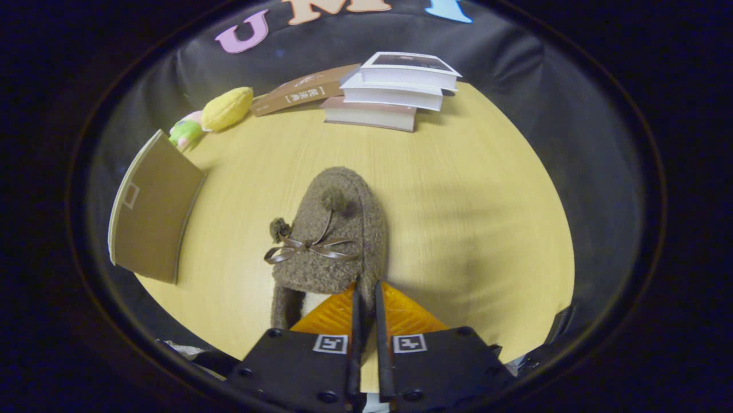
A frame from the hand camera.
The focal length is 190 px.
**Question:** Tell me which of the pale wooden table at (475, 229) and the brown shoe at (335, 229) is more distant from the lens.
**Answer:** In terms of distance to the camera, between the pale wooden table at (475, 229) and the brown shoe at (335, 229) the larger belongs to the pale wooden table.

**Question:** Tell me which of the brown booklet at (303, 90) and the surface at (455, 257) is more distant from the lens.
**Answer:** In terms of distance to the camera, between the brown booklet at (303, 90) and the surface at (455, 257) the larger belongs to the brown booklet at (303, 90).

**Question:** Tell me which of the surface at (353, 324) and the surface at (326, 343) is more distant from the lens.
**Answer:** In terms of distance to the camera, between the surface at (353, 324) and the surface at (326, 343) the larger belongs to the surface at (353, 324).

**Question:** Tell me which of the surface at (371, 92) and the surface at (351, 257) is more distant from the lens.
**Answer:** In terms of distance to the camera, between the surface at (371, 92) and the surface at (351, 257) the larger belongs to the surface at (371, 92).

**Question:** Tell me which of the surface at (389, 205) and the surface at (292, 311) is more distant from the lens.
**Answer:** In terms of distance to the camera, between the surface at (389, 205) and the surface at (292, 311) the larger belongs to the surface at (389, 205).

